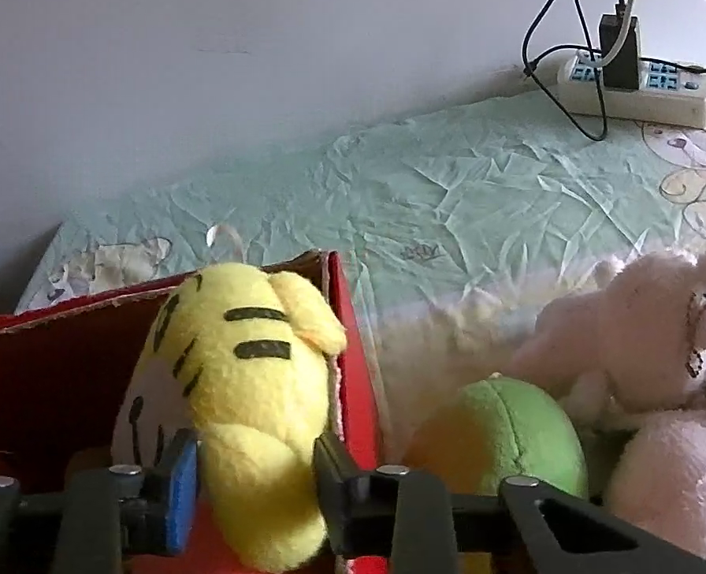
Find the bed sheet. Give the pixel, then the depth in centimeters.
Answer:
[457, 182], 50.2 centimeters

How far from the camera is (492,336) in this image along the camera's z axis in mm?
360

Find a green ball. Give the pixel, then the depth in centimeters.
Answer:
(520, 434), 22.1 centimeters

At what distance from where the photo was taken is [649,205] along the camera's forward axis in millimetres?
420

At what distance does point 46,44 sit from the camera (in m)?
0.514

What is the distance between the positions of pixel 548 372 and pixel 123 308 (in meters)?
0.213

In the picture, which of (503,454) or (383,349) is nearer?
(503,454)

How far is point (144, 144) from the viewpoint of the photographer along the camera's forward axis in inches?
23.66

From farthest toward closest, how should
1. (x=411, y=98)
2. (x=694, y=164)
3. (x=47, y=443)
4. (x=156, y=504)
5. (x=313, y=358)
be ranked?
(x=411, y=98) → (x=694, y=164) → (x=47, y=443) → (x=313, y=358) → (x=156, y=504)

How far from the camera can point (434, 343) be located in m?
0.366

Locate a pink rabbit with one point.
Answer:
(678, 324)

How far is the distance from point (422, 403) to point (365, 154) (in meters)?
0.313

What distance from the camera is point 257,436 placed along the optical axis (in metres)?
0.123

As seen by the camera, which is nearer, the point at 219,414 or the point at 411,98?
the point at 219,414

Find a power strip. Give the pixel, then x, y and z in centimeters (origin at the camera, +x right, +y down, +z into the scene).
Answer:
(638, 87), at (27.8, -18.7, 49.2)

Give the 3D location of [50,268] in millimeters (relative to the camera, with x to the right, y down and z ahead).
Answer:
(-309, -21, 550)

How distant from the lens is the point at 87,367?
10.71 inches

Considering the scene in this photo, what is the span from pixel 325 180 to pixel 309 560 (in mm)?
462

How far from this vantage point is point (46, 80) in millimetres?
537

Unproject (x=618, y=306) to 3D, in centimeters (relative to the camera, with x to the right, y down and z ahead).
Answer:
(12.6, 0.8, 25.9)

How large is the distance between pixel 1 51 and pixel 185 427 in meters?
0.577
